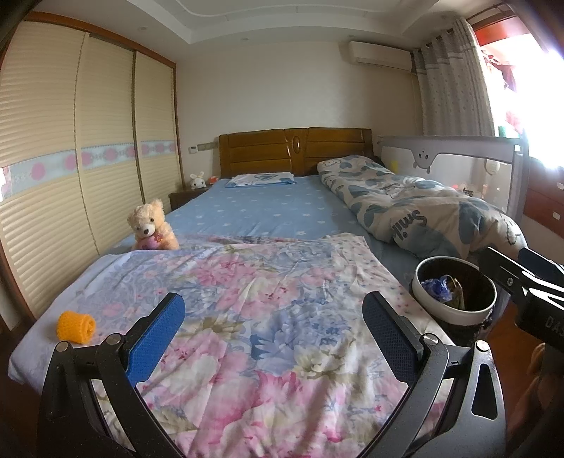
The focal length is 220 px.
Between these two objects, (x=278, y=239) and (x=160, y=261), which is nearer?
(x=160, y=261)

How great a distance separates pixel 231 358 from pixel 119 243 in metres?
0.848

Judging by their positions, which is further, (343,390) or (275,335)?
(275,335)

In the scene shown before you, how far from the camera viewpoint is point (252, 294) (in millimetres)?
397

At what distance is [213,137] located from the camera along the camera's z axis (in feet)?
7.893

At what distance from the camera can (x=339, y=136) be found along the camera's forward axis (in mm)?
2200

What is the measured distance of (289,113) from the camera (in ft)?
7.291

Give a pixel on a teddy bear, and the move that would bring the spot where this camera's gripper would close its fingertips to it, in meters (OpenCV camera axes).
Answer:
[152,231], offset (-0.387, -0.036, 0.502)

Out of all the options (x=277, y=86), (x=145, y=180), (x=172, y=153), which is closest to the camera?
(x=145, y=180)

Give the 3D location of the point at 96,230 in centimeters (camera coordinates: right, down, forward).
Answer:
(-133.9, -0.8, 127.0)

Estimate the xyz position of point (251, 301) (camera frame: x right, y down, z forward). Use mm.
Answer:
(-37, 126, 378)

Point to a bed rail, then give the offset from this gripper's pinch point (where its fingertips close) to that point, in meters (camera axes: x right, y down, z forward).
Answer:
(451, 155), offset (1.071, -0.487, 0.772)

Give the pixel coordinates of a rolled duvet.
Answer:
[416,211]

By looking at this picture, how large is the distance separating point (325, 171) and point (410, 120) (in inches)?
55.45

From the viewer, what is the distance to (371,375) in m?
0.203

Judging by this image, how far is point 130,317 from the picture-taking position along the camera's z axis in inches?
12.99

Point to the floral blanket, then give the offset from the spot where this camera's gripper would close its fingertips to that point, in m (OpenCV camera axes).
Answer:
[268, 303], offset (-0.005, 0.092, 0.239)

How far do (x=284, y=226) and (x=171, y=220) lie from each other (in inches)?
25.84

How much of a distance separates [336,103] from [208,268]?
241.0 cm

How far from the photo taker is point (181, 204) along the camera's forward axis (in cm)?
233.2

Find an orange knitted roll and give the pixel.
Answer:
(76, 326)

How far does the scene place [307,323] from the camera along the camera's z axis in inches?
12.33

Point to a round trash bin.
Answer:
[458,315]
